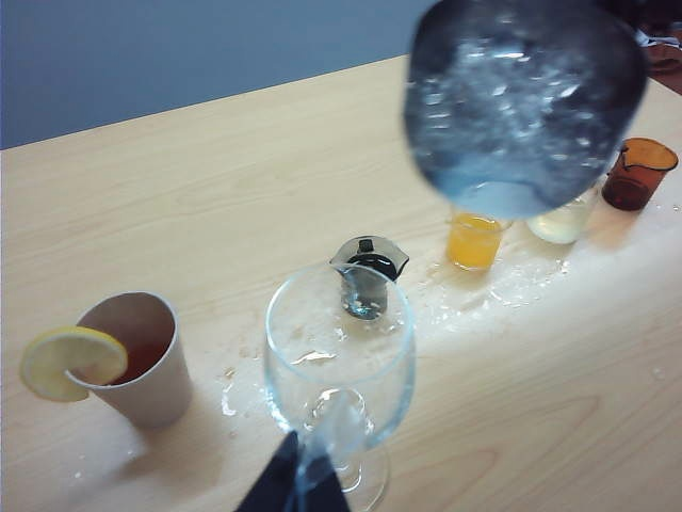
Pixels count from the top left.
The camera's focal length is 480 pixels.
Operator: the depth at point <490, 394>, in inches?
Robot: Approx. 15.9 inches
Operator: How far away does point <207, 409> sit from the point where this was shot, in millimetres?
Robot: Approx. 393 millimetres
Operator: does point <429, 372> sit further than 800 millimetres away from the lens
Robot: Nope
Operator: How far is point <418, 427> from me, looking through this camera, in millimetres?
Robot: Approx. 385 millimetres
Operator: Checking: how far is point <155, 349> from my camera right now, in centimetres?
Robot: Approx. 38.5 centimetres
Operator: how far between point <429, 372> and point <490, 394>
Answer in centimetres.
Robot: Approx. 5.2 centimetres
